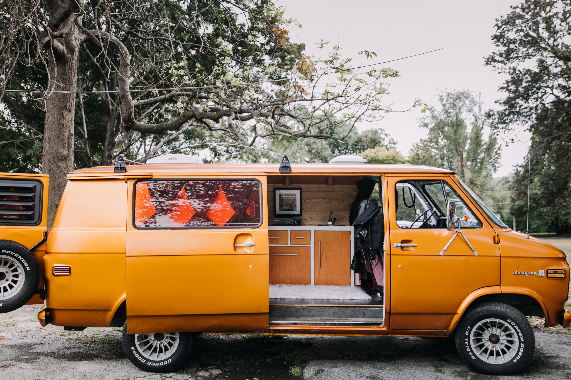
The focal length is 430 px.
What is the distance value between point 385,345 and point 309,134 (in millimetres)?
5832

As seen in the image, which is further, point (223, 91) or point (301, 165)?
point (223, 91)

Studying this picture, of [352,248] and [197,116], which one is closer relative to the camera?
[352,248]

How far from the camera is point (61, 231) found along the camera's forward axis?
183 inches

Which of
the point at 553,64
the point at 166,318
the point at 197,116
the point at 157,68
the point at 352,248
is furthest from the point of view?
the point at 553,64

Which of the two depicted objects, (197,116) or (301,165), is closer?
(301,165)

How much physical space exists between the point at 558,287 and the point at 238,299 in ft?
11.8

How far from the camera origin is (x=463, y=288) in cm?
497

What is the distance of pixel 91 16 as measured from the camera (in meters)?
9.26

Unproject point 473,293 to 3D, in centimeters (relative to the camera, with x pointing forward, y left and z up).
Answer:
(496, -212, -117)

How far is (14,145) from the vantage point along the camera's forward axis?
1449 cm

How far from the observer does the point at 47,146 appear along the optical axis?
8.06 meters

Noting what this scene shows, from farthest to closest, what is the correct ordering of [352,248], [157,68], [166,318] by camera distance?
[157,68]
[352,248]
[166,318]

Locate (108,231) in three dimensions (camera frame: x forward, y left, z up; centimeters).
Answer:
(471, 198, -47)

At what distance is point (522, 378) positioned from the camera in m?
4.95

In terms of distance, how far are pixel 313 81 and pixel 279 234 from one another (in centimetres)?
440

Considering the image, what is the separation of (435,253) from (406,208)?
0.67 metres

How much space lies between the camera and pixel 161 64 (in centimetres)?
1220

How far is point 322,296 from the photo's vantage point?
19.6 ft

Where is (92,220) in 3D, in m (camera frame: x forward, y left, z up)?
(4.74, 2.18, -0.34)

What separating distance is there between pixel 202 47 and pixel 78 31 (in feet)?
8.92

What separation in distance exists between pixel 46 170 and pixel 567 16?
2175cm

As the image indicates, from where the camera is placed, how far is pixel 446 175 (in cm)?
529
